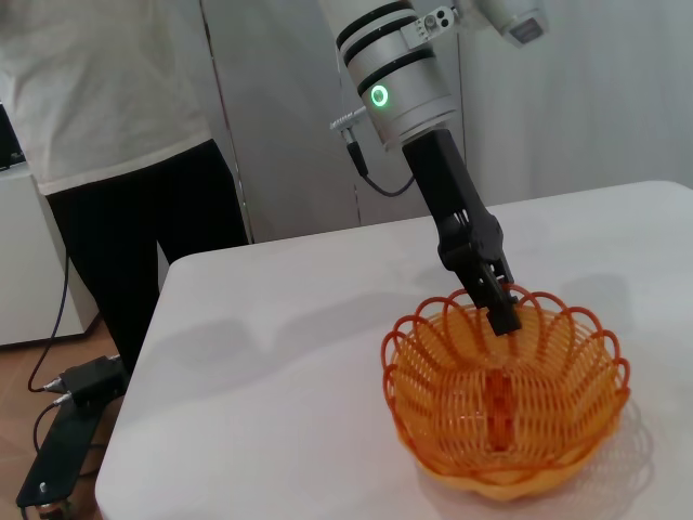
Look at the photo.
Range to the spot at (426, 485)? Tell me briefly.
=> Looks like 38 centimetres.
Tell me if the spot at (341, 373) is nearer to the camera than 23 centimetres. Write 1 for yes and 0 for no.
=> 0
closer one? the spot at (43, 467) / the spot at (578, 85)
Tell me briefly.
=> That's the spot at (578, 85).
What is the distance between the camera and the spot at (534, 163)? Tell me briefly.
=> Depth: 152 centimetres.
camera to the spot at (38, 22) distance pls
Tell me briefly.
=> Approximately 96 centimetres.
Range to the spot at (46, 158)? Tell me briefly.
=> It's roughly 108 centimetres from the lens.
